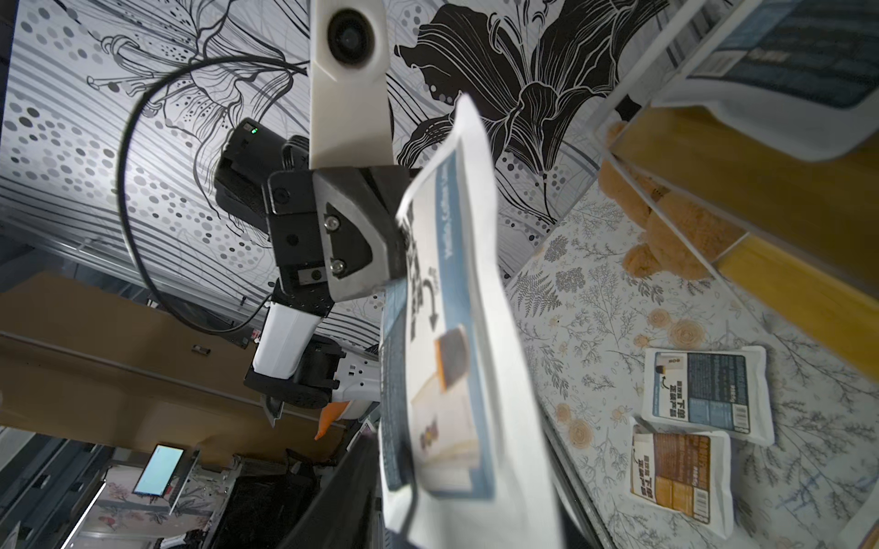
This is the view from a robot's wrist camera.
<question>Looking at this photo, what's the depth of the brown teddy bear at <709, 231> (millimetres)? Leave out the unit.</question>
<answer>367</answer>
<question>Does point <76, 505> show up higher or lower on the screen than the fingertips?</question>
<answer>lower</answer>
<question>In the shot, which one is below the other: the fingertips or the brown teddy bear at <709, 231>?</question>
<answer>the fingertips</answer>
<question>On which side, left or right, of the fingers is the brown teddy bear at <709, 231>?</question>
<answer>right</answer>
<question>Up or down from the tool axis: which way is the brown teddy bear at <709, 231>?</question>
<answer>down</answer>
